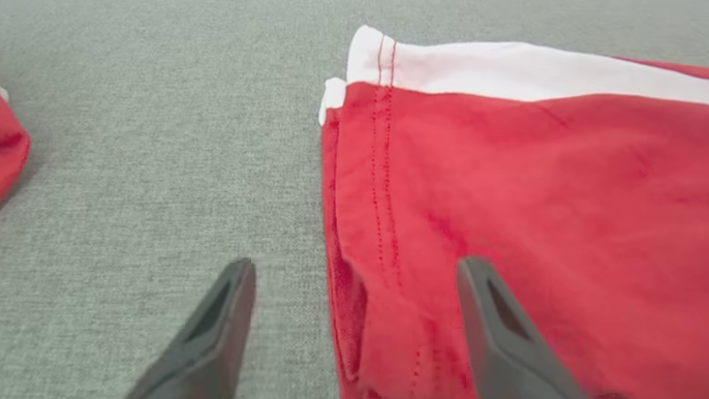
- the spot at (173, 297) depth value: 153 mm
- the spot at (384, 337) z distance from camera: 137 mm
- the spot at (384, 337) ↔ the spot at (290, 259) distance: 45 mm
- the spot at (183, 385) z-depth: 73 mm
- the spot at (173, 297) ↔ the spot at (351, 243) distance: 59 mm
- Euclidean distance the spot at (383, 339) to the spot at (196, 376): 70 mm
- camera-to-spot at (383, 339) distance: 136 mm
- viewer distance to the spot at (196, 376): 76 mm
